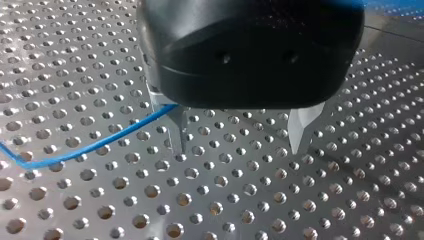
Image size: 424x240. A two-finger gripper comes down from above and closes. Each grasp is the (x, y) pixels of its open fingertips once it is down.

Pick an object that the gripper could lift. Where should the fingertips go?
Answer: [[79, 185], [116, 120]]

